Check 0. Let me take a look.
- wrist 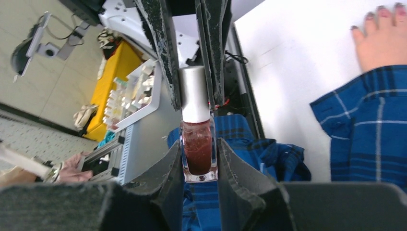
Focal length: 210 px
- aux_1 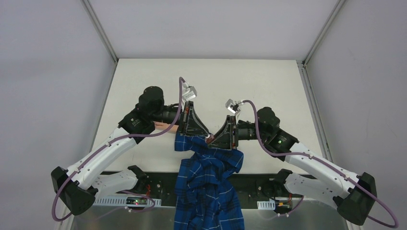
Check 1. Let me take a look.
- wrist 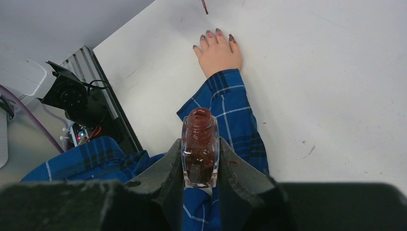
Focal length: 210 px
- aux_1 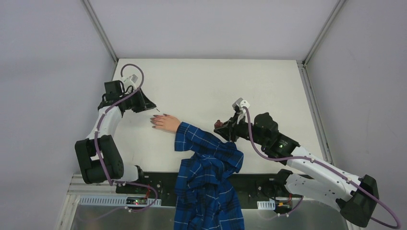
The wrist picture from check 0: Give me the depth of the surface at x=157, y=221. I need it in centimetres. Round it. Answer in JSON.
{"estimate_cm": 6}
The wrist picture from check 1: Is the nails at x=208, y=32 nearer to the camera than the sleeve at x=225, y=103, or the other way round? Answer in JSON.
{"estimate": "sleeve"}
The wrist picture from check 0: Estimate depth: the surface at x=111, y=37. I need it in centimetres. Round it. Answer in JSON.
{"estimate_cm": 303}
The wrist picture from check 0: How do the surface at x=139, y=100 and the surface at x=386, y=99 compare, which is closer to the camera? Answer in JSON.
{"estimate": "surface at x=386, y=99"}
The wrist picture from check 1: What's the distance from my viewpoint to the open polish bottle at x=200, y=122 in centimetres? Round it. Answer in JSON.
{"estimate_cm": 12}
